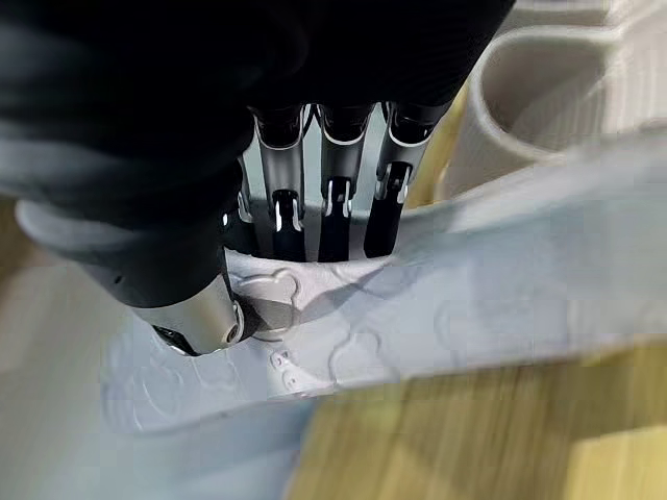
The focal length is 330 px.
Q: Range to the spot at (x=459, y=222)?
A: I'd estimate 0.131m.
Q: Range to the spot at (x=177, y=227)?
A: I'd estimate 0.063m.
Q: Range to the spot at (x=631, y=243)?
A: I'd estimate 0.127m.
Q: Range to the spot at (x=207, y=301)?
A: I'd estimate 0.089m.
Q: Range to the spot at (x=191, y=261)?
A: I'd estimate 0.073m.
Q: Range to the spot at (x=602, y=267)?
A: I'd estimate 0.130m.
